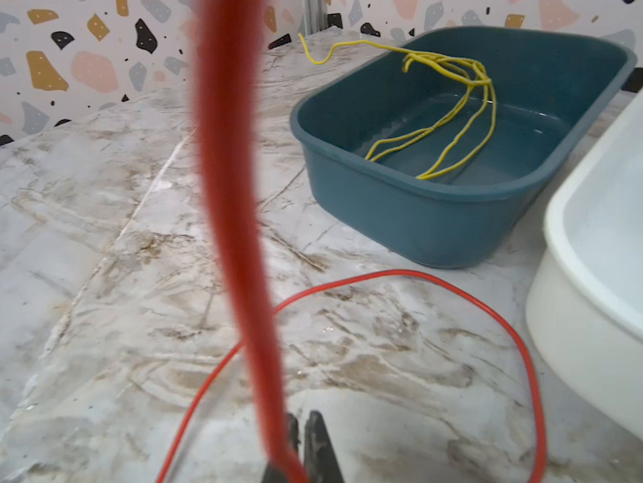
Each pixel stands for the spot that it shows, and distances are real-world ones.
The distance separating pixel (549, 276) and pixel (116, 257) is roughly 26.8 centimetres.
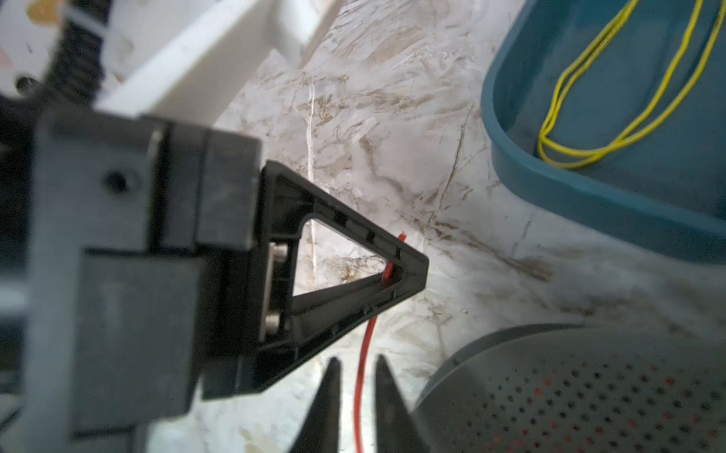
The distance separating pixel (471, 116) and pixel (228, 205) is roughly 21.8 centimetres.
